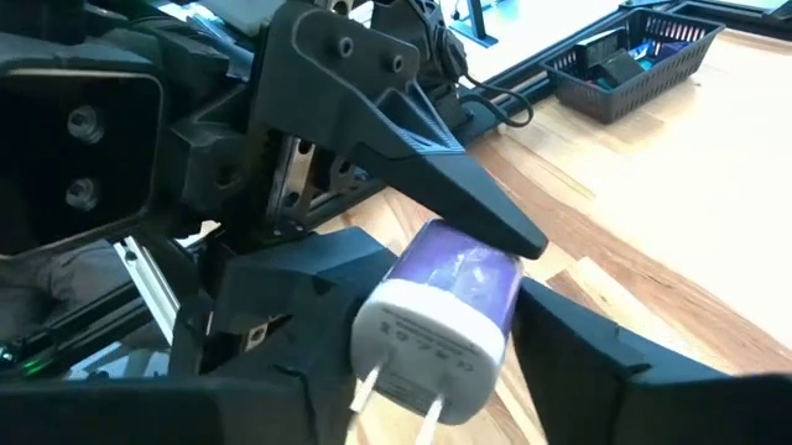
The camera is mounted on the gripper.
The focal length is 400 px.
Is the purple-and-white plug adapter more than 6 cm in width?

Nope.

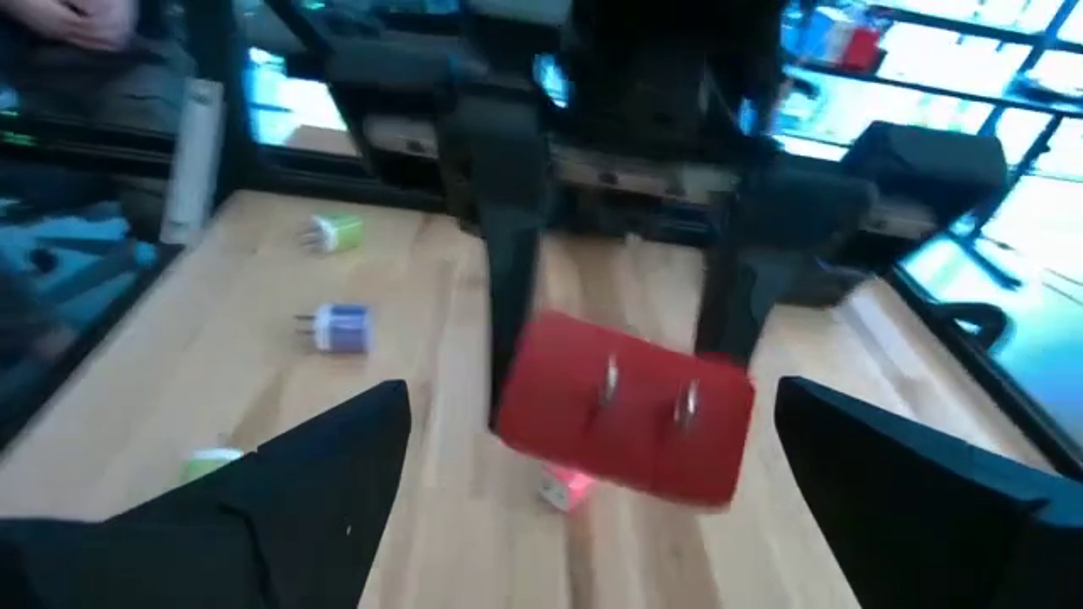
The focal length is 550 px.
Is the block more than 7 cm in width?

Nope.

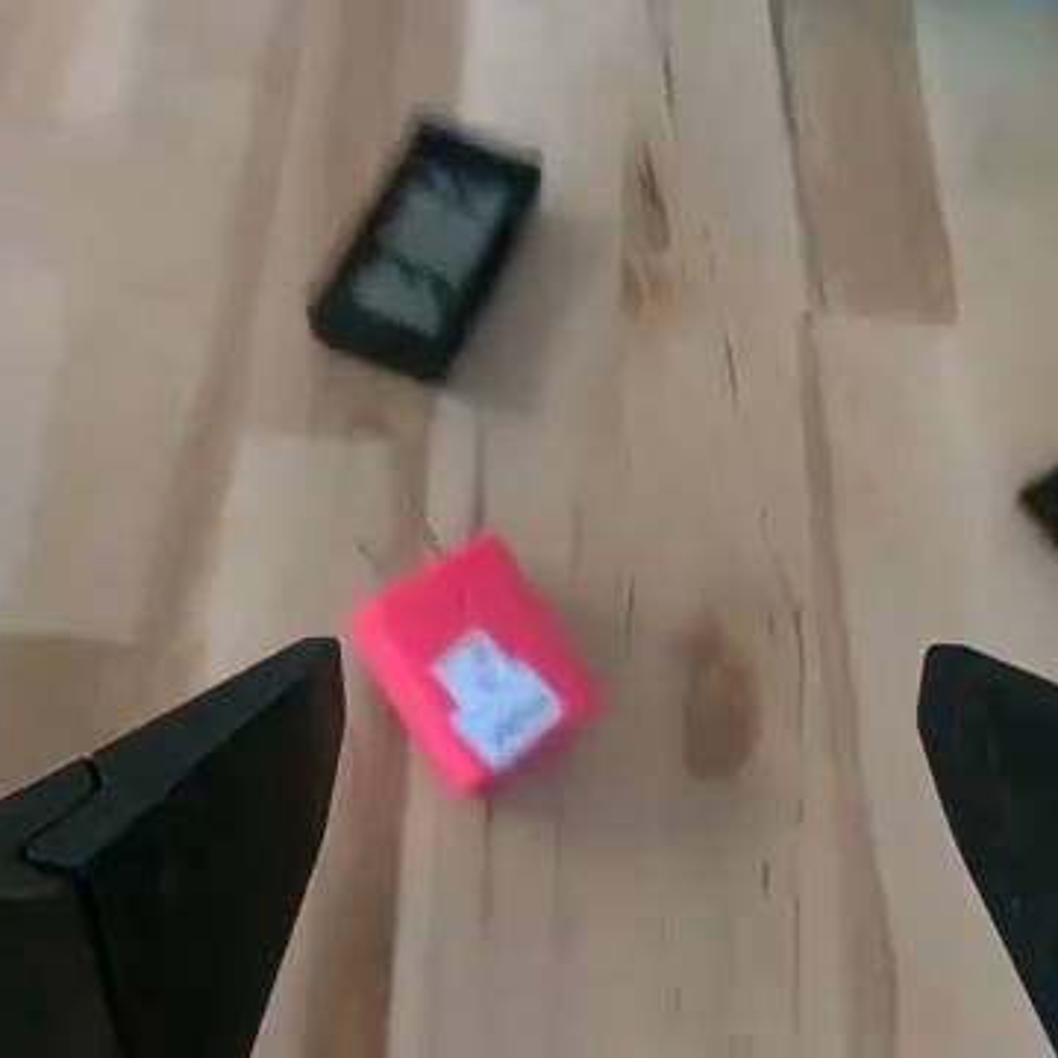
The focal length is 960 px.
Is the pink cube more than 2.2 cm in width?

Yep.

